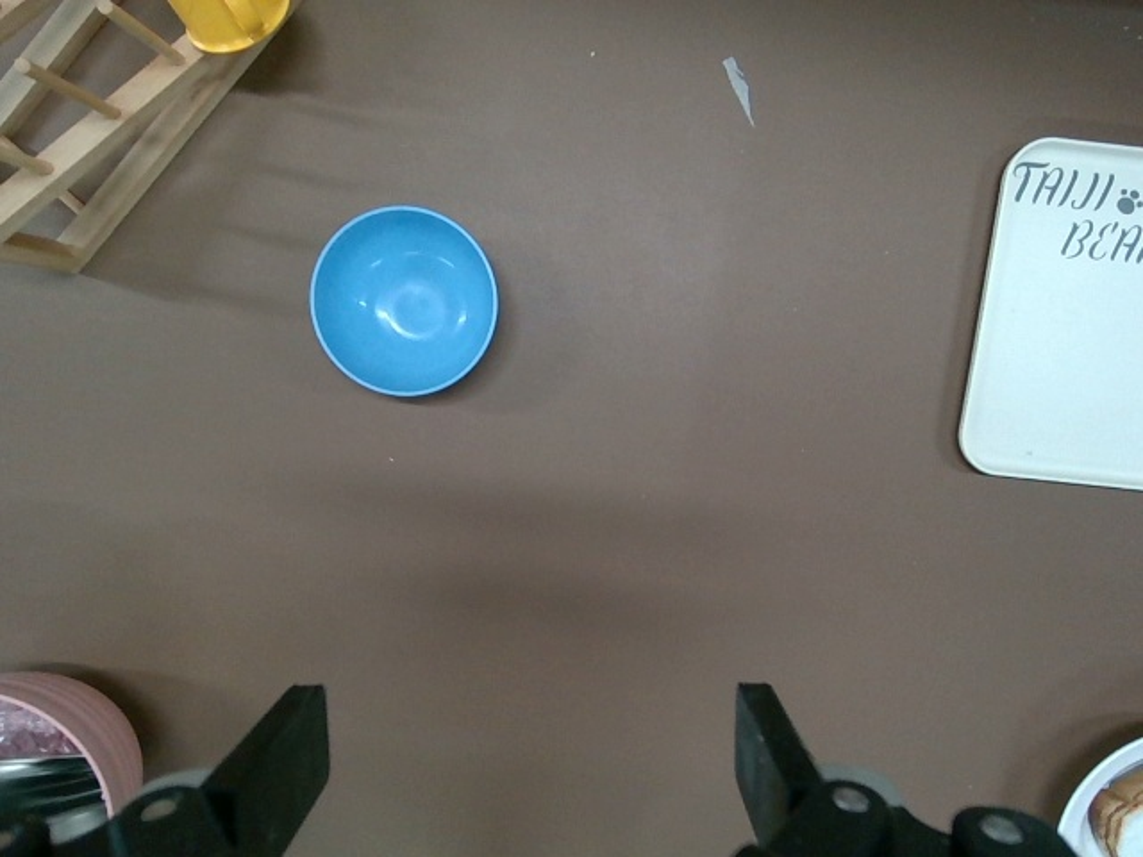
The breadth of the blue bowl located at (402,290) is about 13.3 cm.
